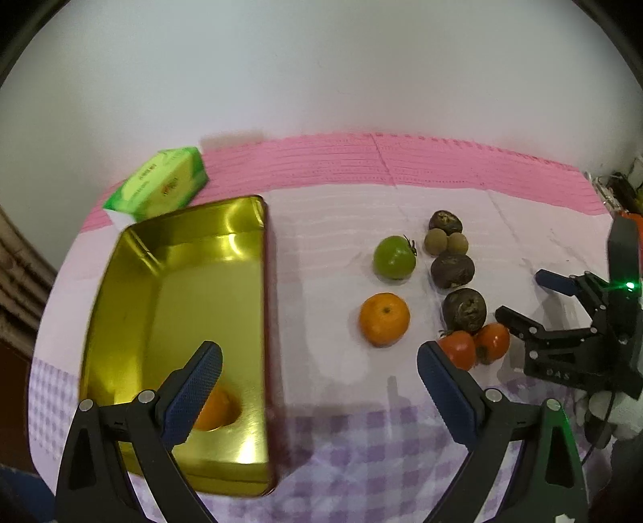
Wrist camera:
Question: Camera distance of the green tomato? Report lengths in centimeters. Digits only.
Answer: 20

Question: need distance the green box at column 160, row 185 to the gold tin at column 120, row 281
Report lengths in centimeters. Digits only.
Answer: 12

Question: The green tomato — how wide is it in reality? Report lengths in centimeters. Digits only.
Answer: 4

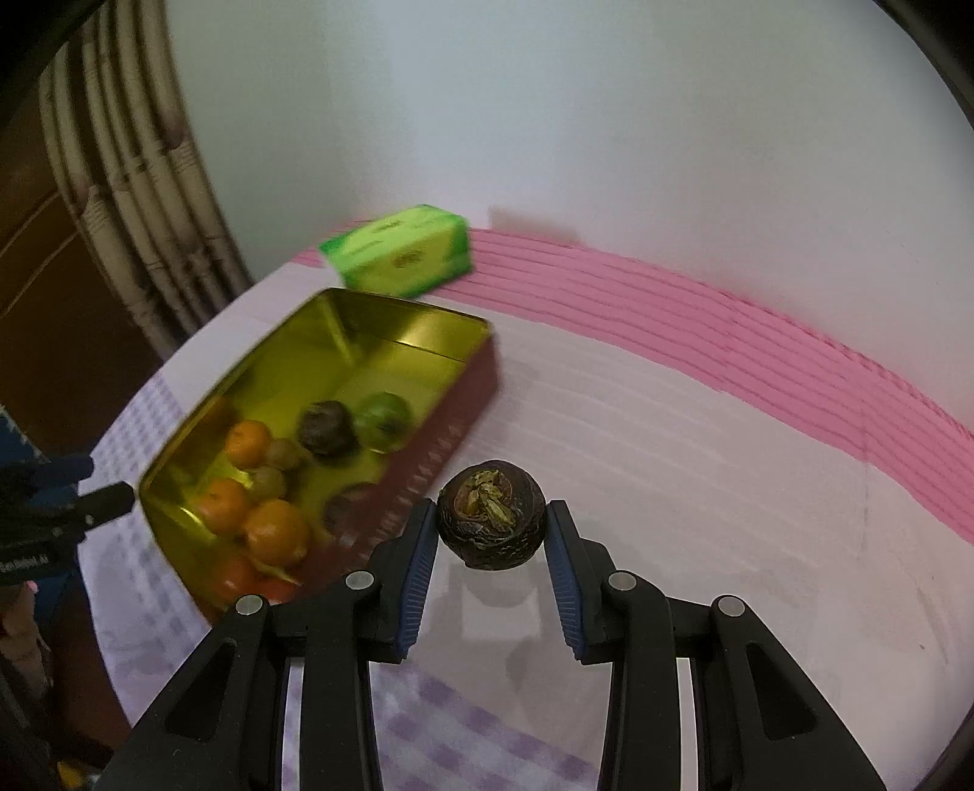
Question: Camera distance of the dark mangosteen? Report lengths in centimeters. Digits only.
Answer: 11

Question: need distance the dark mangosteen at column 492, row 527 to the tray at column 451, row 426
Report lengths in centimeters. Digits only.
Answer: 11

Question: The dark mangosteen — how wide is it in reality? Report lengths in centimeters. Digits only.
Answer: 3

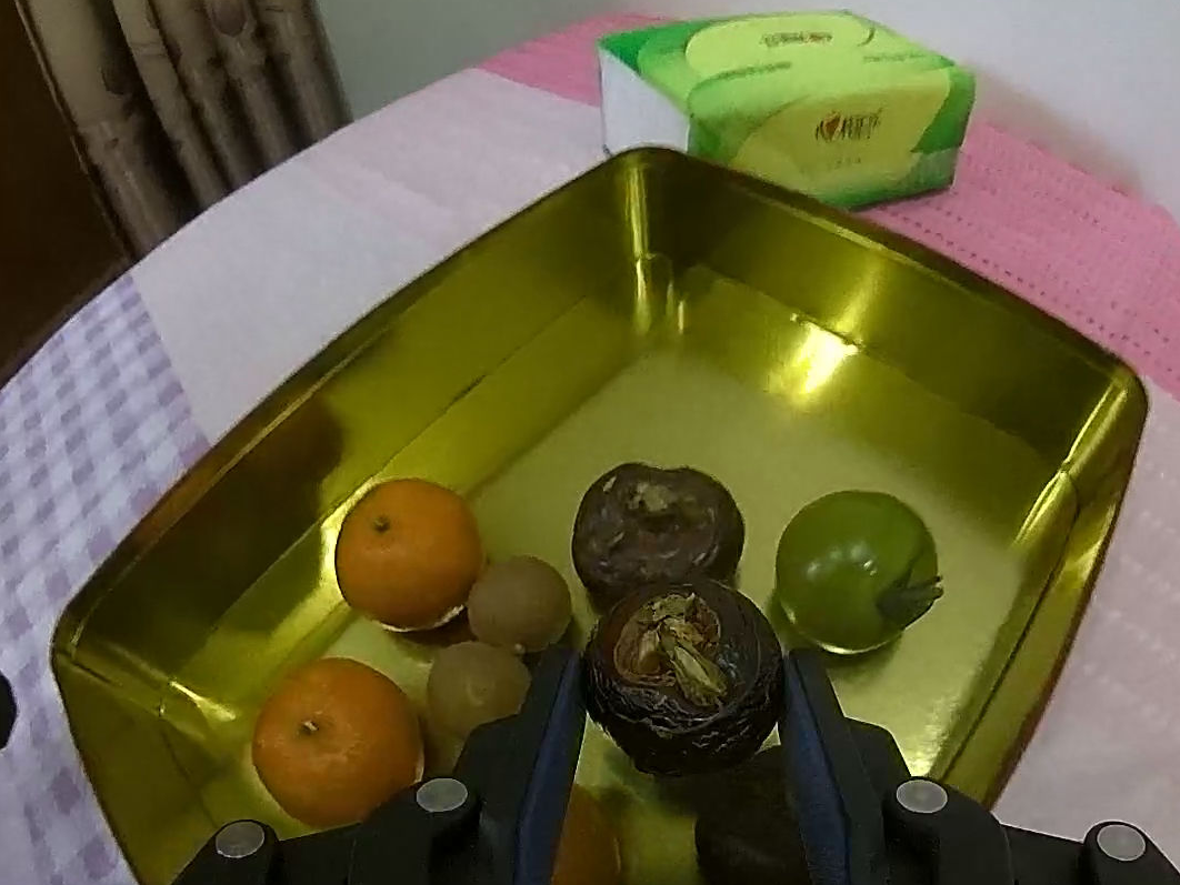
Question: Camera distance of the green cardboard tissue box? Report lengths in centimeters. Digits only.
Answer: 21

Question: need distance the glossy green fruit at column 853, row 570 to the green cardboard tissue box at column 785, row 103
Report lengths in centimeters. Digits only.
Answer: 17

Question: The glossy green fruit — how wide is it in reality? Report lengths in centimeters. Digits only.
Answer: 4

